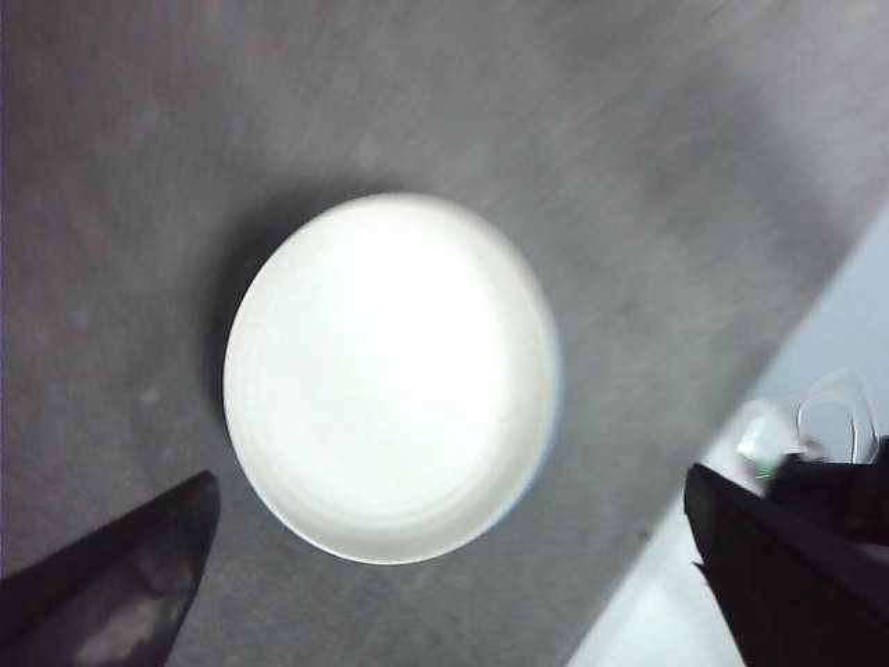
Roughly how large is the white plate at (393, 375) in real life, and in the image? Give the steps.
Physical size ≈ 20.5 cm
Edge pixels: (268, 505), (518, 254)
Apparent size = √((518 − 268)² + (505 − 254)²) = 354 px
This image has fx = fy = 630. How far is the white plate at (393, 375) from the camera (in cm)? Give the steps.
Depth = focal length × physical size ÷ apparent size = 630 × 20.5 ÷ 354 = 36.5 cm
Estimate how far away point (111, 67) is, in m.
0.333
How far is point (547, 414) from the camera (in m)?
0.393
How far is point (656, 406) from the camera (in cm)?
45.9
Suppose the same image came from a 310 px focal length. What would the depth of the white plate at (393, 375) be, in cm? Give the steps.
Depth = focal length × physical size ÷ apparent size = 310 × 20.5 ÷ 354 = 18.0 cm
